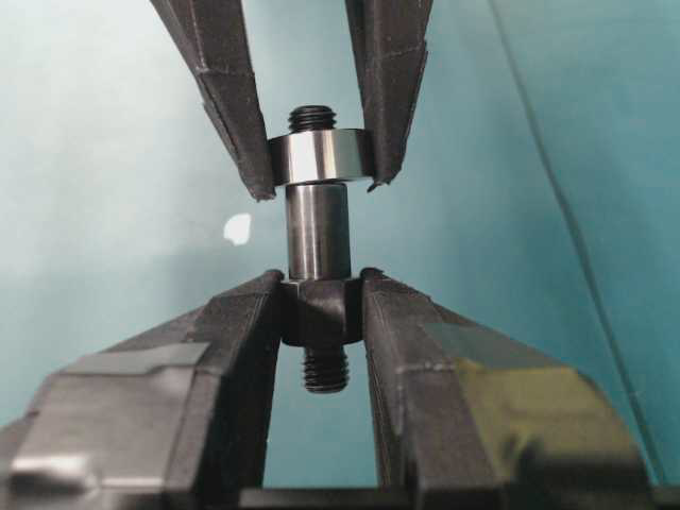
- closest between point (174, 406) and point (94, 221): point (174, 406)
- point (334, 140) depth value (m): 0.155
- point (440, 174) range from camera (m): 0.335
- point (469, 40) distance from lens (m): 0.384
- camera depth of point (602, 114) (m): 0.354
- camera-to-point (616, 132) distance (m): 0.348
- distance point (616, 132) to point (174, 406) (m): 0.328
